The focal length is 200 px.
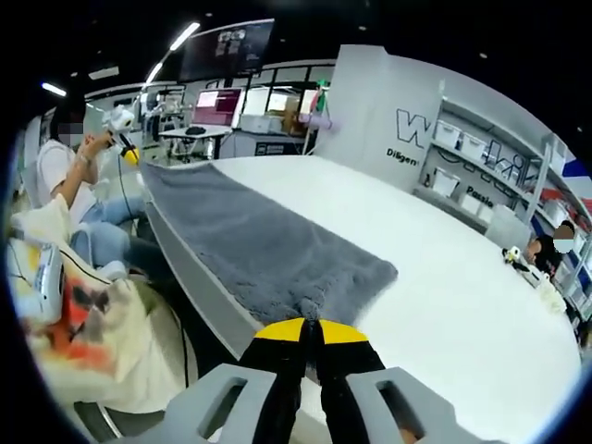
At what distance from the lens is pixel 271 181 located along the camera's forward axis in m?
0.66

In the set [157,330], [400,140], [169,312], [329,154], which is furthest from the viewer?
[329,154]

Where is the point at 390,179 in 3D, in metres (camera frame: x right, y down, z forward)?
(1.203, -0.754, 2.625)

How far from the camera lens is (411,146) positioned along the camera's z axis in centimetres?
228.3

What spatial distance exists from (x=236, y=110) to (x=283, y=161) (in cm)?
38.2

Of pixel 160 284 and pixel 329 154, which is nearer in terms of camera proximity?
pixel 160 284

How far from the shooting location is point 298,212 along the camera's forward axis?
49.5 cm

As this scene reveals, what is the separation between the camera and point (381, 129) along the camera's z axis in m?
2.42

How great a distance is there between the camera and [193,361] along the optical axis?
296 millimetres

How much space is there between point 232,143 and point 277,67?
10.045 feet

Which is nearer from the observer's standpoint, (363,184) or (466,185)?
(363,184)

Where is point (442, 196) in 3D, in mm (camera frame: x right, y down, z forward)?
(1506, -392, 1807)

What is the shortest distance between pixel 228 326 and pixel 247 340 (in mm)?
29

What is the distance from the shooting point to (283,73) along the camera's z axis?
3.49m

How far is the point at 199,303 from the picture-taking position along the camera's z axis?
21.2 centimetres

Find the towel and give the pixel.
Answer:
[259, 249]

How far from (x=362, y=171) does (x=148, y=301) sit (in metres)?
2.96

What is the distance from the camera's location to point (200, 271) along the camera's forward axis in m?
0.26

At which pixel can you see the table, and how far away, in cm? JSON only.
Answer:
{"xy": [453, 277], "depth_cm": 38.5}
